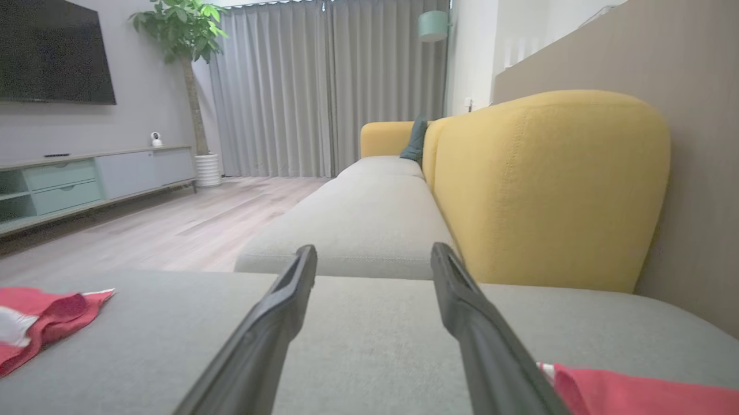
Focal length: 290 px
The plant located at (185, 34) — depth?
[A] 4.38 m
[B] 7.01 m
[C] 2.73 m
[D] 1.71 m
C
In this image, is the TV cabinet located at (86, 178) over 0.8 m away from the camera?
[A] Yes
[B] No
A
what is distance of pixel (124, 239) to the camera
[A] 1.08 m
[B] 1.75 m
B
Find the distance between pixel (156, 226) and the camera.
[A] 1.04 m
[B] 1.98 m
B
